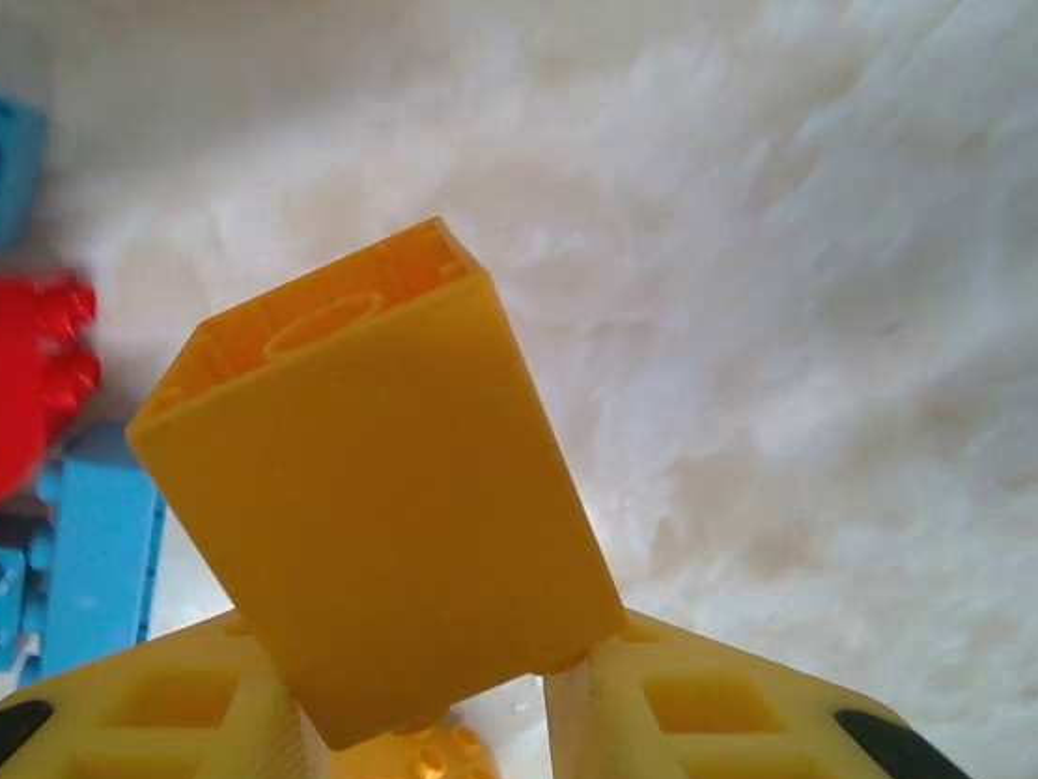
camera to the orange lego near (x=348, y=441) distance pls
About 6.0 centimeters
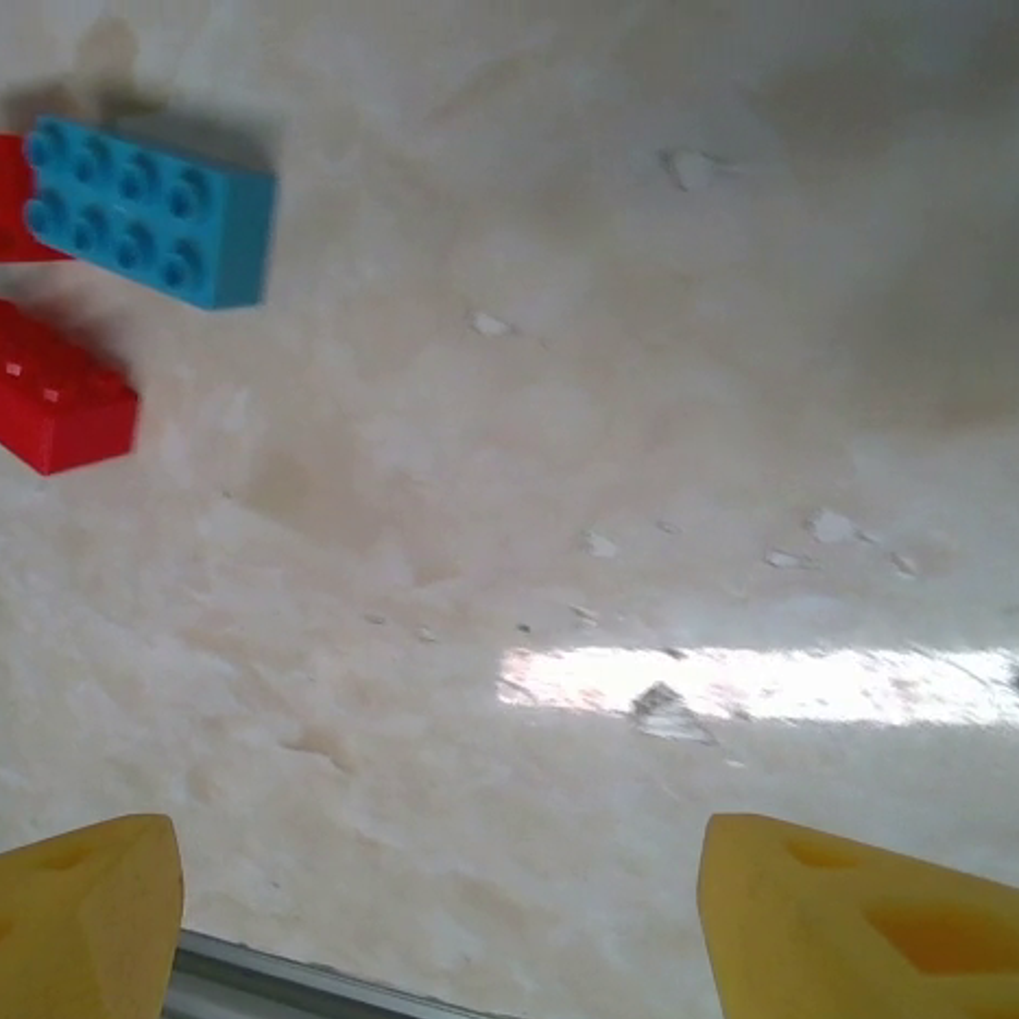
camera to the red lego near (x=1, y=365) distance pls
About 23.7 centimeters
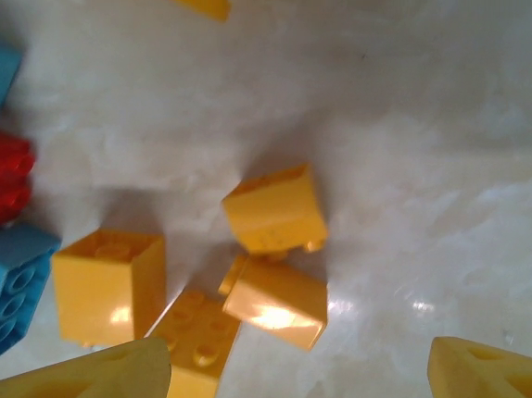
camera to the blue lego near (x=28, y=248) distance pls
About 15.4 centimeters
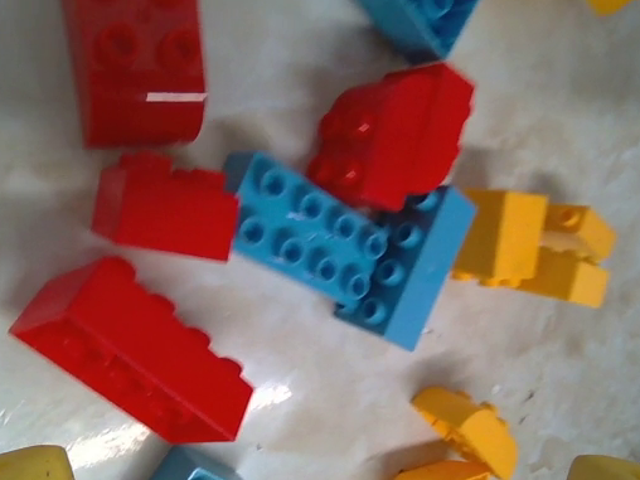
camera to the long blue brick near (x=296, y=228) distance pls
About 16.6 centimeters
